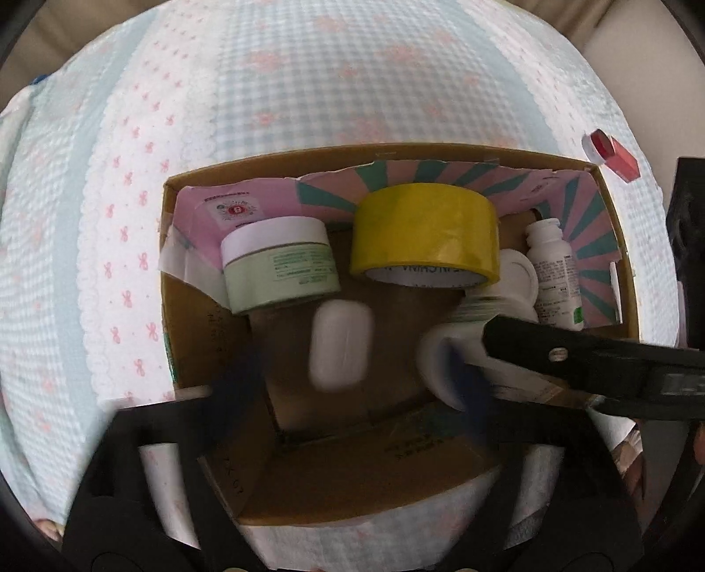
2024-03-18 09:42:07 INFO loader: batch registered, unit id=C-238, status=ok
**Estimate the camera's range to the checked blue-and-white cloth near column 308, row 89. No need to be exact.**
10 in

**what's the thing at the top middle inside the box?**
a roll of yellow tape

**For the point at column 254, row 59 and the point at column 419, row 488, how much farther from the camera is the first? No need to be exact.**
5 in

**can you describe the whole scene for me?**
an open box sits on a patterned, pastel cloth, with a few containers and other small items inside it. black gripper parts stick into view from the bottom and the right, and a small red item lies outside the box near its upper right corner. parts of the image are blurry, as if something was moving.

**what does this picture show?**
a gripper reaching over an open cardboard box that holds a roll of tape, a jar, some white bottles and a small white item.

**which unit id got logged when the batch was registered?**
the logged unit id was C-238.

